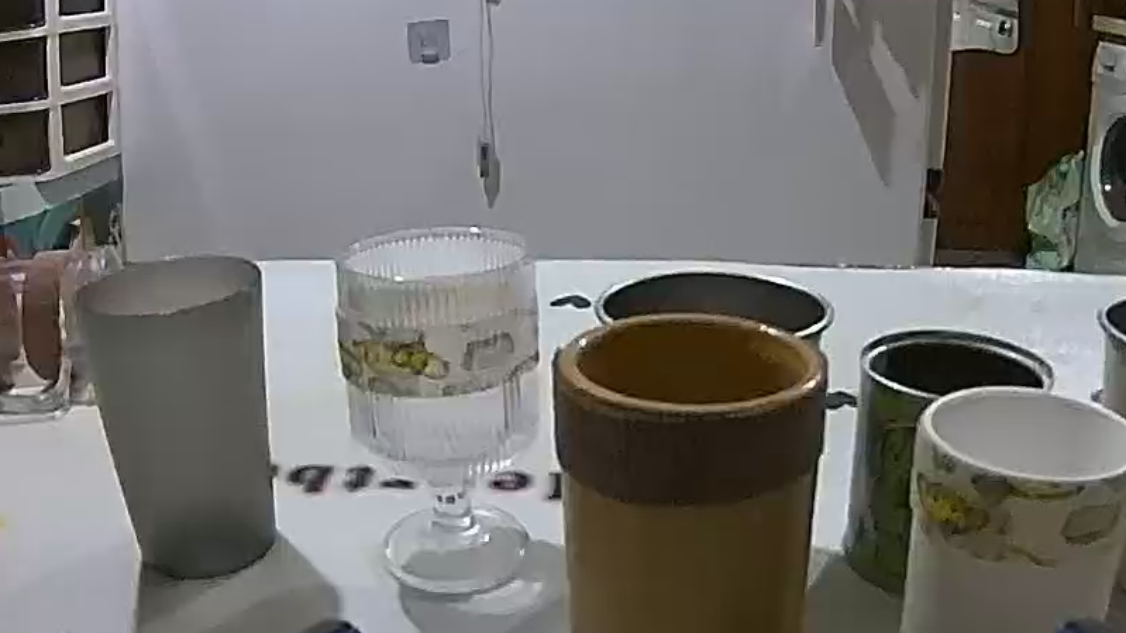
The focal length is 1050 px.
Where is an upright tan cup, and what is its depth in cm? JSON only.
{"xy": [687, 537], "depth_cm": 26.2}
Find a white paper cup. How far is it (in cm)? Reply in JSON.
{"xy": [1006, 568], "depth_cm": 26.4}
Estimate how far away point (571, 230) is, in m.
1.398
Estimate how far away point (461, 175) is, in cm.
136.6
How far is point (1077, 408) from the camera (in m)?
0.302
